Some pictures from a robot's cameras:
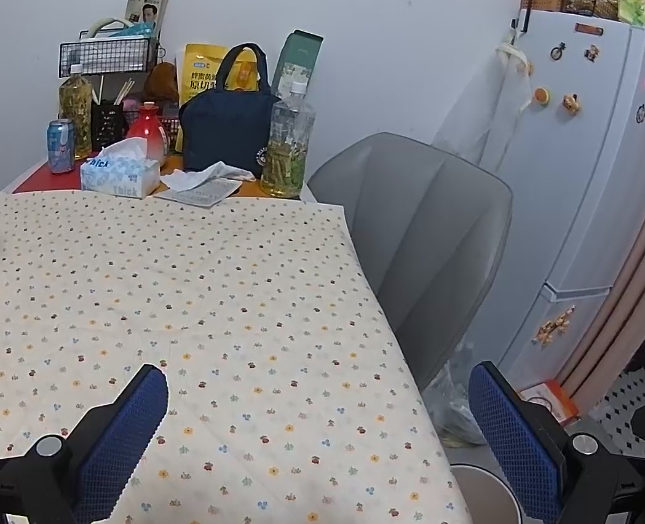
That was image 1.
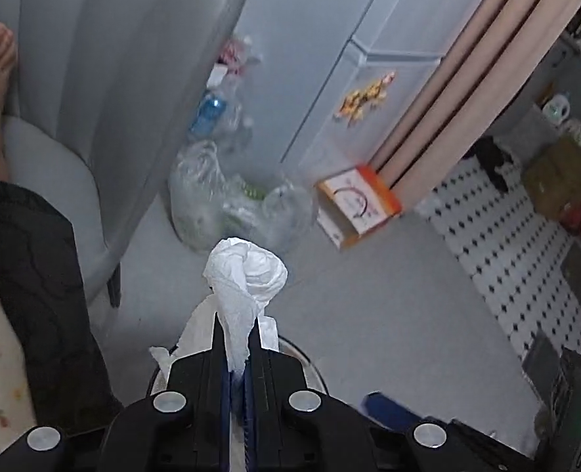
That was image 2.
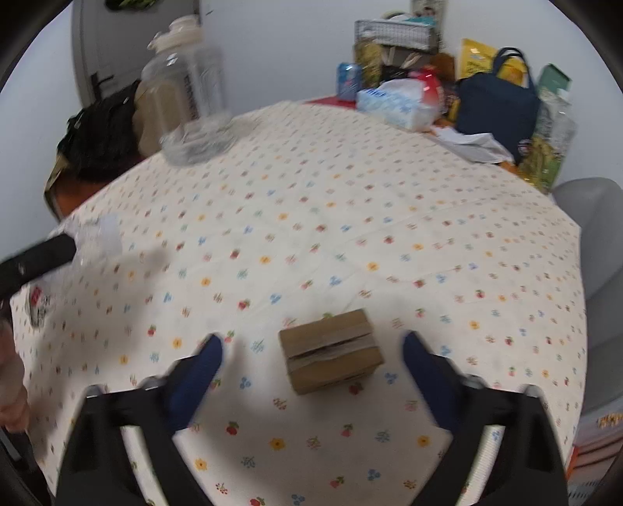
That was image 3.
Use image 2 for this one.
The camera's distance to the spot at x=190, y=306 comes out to 0.956 metres.
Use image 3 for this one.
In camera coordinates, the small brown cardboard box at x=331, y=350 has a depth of 0.109 metres.
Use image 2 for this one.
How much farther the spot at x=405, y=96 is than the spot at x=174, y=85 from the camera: 0.779 metres.
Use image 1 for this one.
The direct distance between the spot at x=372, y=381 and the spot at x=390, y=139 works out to 0.631 metres.
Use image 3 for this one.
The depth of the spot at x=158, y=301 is 0.153 metres.
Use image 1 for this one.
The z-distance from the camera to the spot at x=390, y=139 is 0.848 metres.
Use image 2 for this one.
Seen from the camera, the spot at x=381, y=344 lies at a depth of 1.143 metres.
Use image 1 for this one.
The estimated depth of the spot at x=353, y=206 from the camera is 0.853 metres.
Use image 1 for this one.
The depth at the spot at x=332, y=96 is 1.084 metres.
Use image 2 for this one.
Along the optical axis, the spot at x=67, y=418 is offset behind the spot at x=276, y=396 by 0.164 metres.
